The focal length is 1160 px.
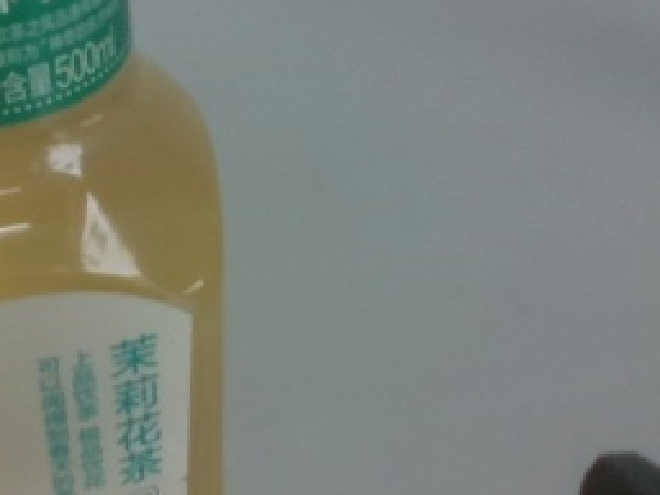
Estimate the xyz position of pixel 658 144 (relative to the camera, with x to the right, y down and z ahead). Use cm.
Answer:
(10.8, -3.4, 40.1)

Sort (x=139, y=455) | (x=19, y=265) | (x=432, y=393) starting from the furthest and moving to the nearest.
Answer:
(x=432, y=393) > (x=139, y=455) > (x=19, y=265)

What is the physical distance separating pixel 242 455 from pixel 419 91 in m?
0.18

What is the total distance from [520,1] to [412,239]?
6.36 inches

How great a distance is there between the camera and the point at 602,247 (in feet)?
1.17

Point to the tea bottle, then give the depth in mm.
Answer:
(1, 314), 141 mm

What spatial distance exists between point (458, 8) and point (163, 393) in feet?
1.10

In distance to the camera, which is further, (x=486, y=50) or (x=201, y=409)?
(x=486, y=50)

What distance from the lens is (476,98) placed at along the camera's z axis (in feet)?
1.37

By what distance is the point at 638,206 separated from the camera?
14.73 inches

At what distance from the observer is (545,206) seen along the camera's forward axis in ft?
1.22

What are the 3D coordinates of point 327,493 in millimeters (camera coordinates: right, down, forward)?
(-1, 59, 279)

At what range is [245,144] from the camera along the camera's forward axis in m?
0.39

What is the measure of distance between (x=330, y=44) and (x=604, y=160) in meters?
0.11

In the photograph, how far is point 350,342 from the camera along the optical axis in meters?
0.32

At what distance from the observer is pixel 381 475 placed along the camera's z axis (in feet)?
0.93

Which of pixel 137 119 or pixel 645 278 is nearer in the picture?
pixel 137 119

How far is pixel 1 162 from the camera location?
14.1 cm
